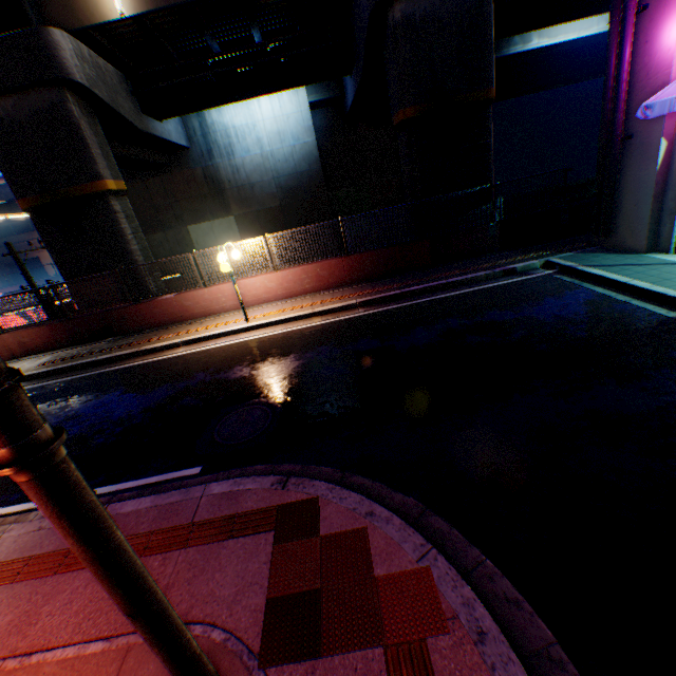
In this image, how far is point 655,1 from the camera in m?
7.21

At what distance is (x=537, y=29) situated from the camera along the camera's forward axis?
15.6 meters

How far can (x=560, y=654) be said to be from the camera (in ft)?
8.09

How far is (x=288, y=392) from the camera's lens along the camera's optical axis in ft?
21.8

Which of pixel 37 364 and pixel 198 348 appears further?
pixel 37 364

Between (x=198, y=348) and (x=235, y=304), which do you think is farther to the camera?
(x=235, y=304)

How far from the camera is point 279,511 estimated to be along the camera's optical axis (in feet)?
12.7

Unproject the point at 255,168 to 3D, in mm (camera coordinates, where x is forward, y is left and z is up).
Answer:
(20250, 4968, 10157)

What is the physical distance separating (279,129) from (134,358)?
15933 mm

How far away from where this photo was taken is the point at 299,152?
65.8 ft

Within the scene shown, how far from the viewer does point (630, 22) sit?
7.54m

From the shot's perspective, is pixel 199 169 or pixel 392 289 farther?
pixel 199 169

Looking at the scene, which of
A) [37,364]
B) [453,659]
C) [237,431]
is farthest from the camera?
[37,364]

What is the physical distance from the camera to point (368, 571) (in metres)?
3.07

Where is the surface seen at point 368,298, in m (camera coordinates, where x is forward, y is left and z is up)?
(10.26, -0.91, 1.20)

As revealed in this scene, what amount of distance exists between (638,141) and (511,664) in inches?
435

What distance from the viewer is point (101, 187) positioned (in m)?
11.8

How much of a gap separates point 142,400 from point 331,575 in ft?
20.9

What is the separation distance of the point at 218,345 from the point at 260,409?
4248mm

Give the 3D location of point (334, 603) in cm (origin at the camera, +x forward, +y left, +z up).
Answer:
(289, 3, -227)

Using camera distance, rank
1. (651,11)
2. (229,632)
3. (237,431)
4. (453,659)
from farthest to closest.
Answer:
(651,11), (237,431), (229,632), (453,659)

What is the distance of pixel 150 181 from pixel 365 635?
24.0 meters

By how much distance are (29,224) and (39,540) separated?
2628 inches
